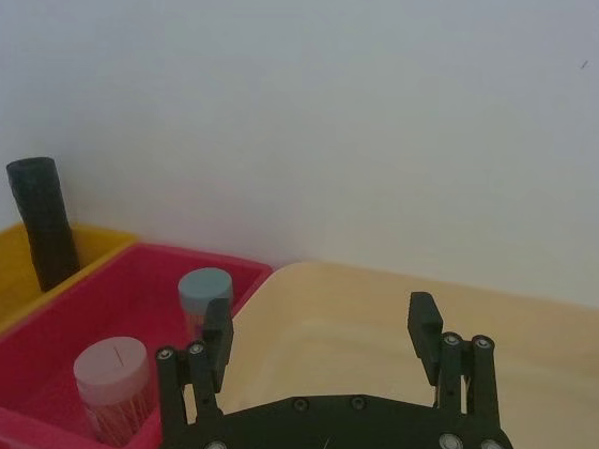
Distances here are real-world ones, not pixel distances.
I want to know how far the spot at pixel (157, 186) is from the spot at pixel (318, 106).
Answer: My estimate is 222 mm.
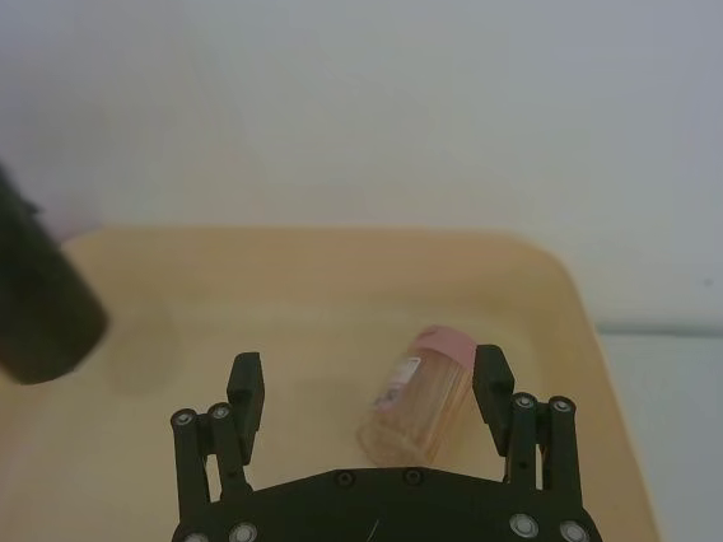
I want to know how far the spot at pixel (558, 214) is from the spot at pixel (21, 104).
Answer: My estimate is 343 mm.
